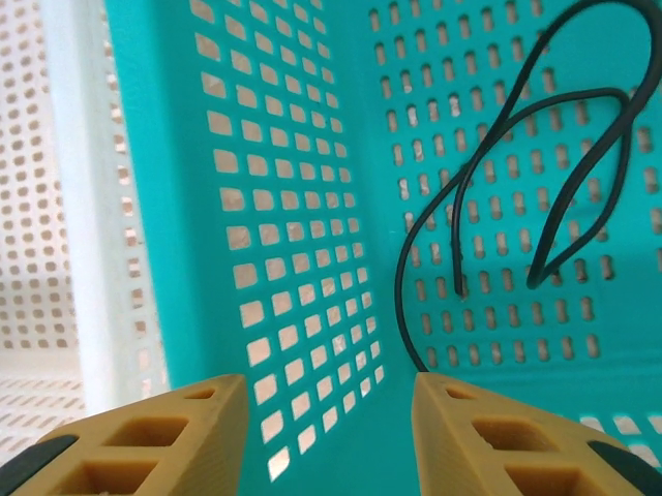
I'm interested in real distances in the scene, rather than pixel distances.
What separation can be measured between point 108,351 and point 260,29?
110 millimetres

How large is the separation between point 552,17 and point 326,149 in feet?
0.334

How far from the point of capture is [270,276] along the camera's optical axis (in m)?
0.121

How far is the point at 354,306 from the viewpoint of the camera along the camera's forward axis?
0.161 meters

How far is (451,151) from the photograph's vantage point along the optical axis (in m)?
0.172

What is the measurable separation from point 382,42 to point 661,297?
0.495 feet

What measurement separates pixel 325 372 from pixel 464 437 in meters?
0.078

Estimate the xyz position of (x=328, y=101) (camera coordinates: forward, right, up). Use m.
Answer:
(0.167, 0.000, 0.059)

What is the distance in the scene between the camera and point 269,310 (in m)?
0.119

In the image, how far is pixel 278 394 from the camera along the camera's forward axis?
117 mm

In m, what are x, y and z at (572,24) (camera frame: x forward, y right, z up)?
(0.155, 0.094, 0.085)

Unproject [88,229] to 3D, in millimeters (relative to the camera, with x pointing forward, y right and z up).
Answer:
(105, -62, 4)

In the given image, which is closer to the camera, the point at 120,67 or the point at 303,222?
the point at 120,67

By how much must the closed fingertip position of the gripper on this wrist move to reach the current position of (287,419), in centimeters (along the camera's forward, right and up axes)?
(2.5, -1.3, -1.7)

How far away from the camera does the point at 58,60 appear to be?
0.105 metres

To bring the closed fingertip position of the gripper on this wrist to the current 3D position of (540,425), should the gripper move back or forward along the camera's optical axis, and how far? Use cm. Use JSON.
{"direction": "back", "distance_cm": 2.5}

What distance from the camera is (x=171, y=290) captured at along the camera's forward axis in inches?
3.91

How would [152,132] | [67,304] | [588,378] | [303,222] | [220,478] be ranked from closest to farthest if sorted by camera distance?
[220,478] < [152,132] < [303,222] < [588,378] < [67,304]

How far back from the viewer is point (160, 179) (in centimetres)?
9.8

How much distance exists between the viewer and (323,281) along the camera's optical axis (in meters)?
0.145

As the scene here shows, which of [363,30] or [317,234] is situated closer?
[317,234]

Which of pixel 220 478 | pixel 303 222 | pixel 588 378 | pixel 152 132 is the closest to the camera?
pixel 220 478

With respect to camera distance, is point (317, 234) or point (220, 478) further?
point (317, 234)

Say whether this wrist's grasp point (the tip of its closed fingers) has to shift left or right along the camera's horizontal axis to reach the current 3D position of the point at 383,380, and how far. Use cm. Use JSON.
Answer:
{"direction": "right", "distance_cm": 2.2}

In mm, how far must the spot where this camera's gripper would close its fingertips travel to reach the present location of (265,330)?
31

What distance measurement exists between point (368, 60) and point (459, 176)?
0.066 meters

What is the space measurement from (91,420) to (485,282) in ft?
0.490
